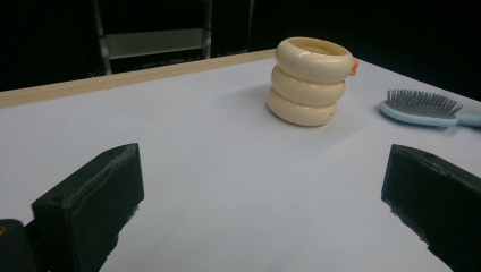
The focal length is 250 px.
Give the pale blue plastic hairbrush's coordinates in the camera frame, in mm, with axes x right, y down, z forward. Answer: [280, -46, 388]
